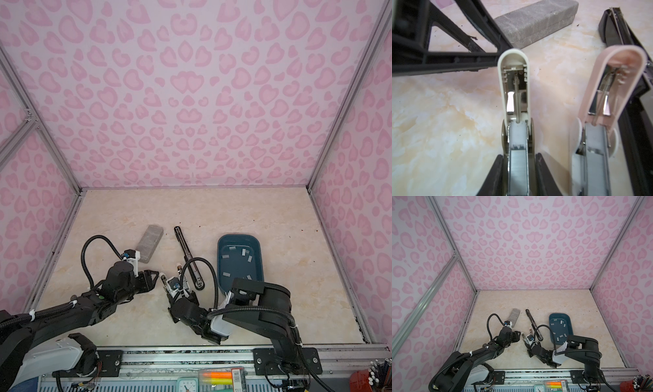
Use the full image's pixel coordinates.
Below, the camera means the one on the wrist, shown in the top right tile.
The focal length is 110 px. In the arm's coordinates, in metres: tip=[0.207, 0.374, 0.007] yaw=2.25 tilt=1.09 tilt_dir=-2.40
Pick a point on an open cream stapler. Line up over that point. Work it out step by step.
Open cream stapler: pixel (515, 110)
Spot straight below the gripper: (516, 160)
Gap right in the image: about 0.002 m
Gap up in the image: about 0.030 m
Image right, in the arm's axes = (cos(yaw), sin(yaw)) = (cos(2.25), sin(2.25)) = (-0.628, 0.778)
Image up, in the arm's axes = (-sin(yaw), cos(yaw)) = (-0.778, -0.628)
Move = gap right * image right + gap up * image up = 0.002 * (-0.628, 0.778) + 0.030 * (-0.778, -0.628) = (-0.025, -0.017) m
New position = tip + move = (0.207, 0.374) + (-0.025, -0.017) = (0.182, 0.357) m
Distance to move = sqrt((-0.025)^2 + (-0.017)^2) = 0.030 m
Lined up already (within 0.02 m)? 0.030 >= 0.02, so no
